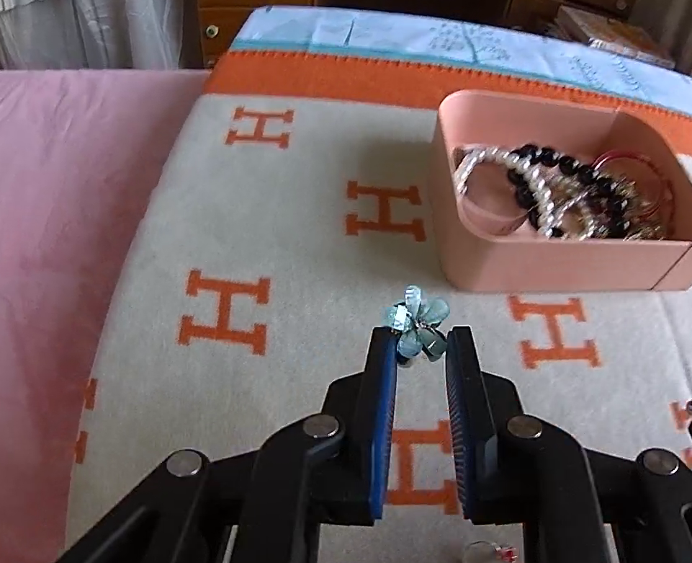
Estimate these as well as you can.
The surface at <253, 61> — depth? Answer: 35.4 centimeters.
Along the viewing direction, how far away is the surface at <492, 426>? Answer: 7.9 centimeters.
How far does the camera sit from the surface at <299, 18>? Answer: 41.2 centimeters.
